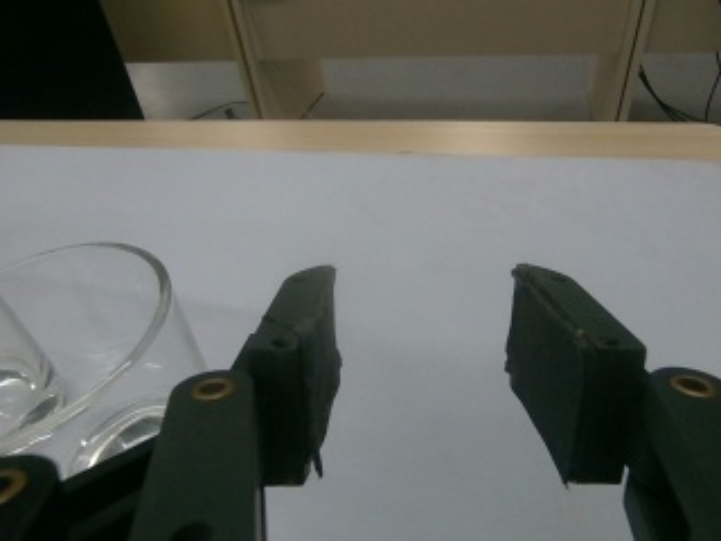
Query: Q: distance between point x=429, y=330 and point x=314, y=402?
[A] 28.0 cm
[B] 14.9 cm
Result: B
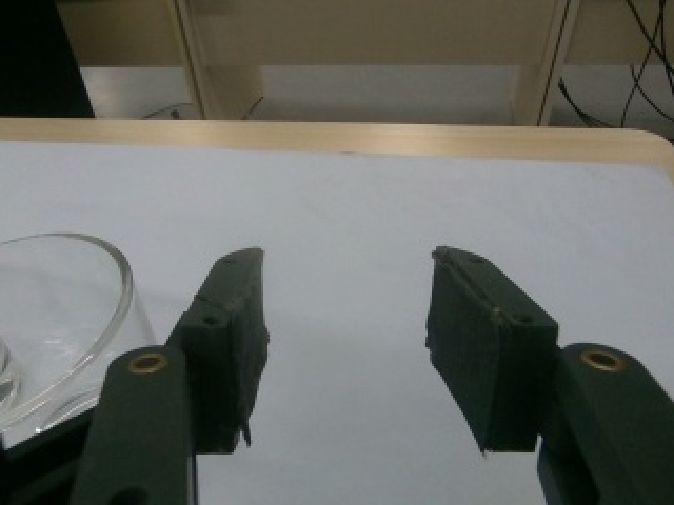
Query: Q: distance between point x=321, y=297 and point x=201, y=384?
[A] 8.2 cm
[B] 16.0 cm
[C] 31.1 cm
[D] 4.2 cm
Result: B
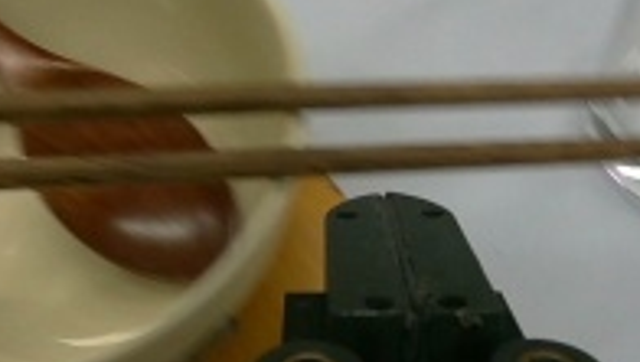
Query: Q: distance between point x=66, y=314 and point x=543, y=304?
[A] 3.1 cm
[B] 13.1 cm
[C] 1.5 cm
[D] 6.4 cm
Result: B
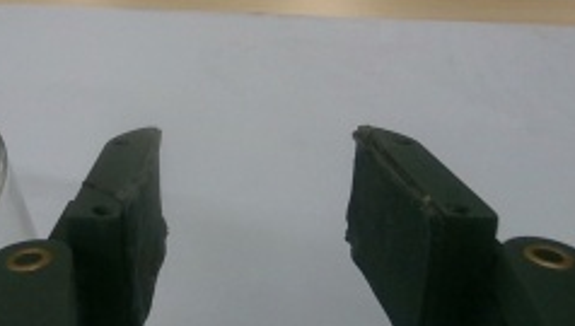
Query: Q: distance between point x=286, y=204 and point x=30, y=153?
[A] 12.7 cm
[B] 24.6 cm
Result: A
